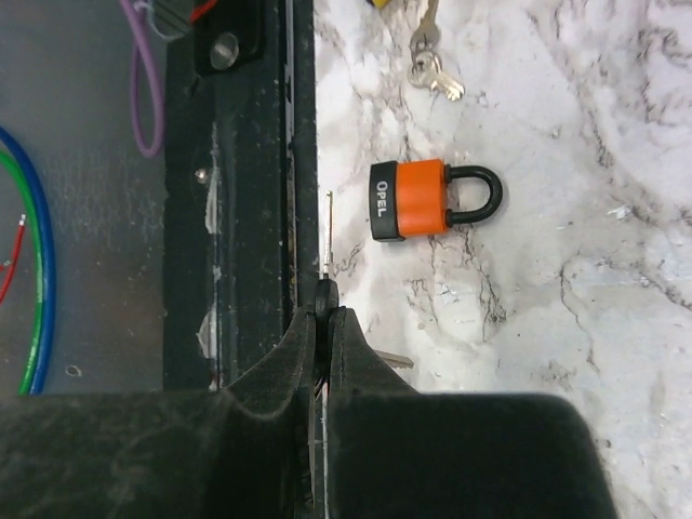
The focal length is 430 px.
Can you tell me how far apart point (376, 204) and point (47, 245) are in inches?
15.42

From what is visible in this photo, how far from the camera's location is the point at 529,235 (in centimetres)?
22.5

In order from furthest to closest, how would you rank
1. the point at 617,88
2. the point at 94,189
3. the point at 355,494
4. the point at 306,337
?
the point at 94,189
the point at 617,88
the point at 306,337
the point at 355,494

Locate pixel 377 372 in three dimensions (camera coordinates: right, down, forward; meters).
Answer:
(0.006, 0.023, 0.088)

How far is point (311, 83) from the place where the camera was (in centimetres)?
30.9

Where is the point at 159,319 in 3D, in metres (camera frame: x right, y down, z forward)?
(-0.161, 0.048, 0.358)

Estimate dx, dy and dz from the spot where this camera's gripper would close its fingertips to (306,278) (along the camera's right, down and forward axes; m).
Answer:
(-0.024, -0.008, 0.148)

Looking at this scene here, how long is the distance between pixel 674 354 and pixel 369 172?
0.617 feet

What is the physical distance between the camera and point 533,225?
8.83 inches

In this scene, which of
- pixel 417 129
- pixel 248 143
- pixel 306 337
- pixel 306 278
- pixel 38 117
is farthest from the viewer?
pixel 38 117

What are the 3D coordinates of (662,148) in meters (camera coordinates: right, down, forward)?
(0.149, -0.054, 0.199)

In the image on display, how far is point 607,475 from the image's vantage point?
0.200 m

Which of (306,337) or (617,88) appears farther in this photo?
(617,88)

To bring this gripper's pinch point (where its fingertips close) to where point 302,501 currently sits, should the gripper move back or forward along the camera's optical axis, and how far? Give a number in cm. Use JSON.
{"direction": "back", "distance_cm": 7.8}

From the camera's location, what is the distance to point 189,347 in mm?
337

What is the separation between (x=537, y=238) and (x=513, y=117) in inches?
2.72

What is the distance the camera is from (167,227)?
1.187 ft

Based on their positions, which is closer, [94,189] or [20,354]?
[94,189]

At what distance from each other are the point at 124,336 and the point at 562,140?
376 millimetres

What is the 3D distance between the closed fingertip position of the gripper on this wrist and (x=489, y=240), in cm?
12.4

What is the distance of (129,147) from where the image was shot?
0.398m

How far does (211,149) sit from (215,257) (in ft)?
0.290

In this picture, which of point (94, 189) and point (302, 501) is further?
point (94, 189)

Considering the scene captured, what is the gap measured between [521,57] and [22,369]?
0.557 m

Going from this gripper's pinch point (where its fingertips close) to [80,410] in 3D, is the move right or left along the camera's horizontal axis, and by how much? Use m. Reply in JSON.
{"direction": "left", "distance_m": 0.016}

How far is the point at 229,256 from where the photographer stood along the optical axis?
32.8cm

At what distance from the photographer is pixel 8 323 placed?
0.481 m
